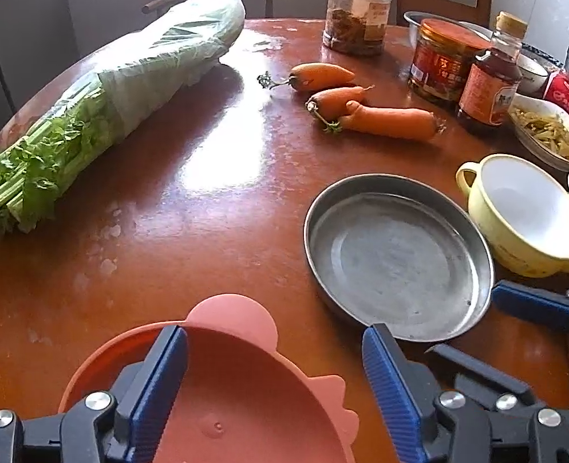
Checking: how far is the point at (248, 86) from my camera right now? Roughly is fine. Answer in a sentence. The point at (248, 86) sits 40 cm from the camera.
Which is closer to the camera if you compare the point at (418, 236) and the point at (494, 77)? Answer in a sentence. Of the point at (494, 77) and the point at (418, 236), the one nearer the lens is the point at (418, 236).
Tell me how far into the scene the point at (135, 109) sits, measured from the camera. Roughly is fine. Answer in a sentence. The scene depth at the point at (135, 109) is 29 cm.
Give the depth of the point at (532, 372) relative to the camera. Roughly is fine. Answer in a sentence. The distance from the camera to the point at (532, 372) is 19 cm.
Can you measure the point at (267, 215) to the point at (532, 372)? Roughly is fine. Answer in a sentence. As the crow flies, the point at (267, 215) to the point at (532, 372) is 23 cm.
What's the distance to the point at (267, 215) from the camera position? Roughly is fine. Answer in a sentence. From the viewpoint of this photo, the point at (267, 215) is 26 cm away.
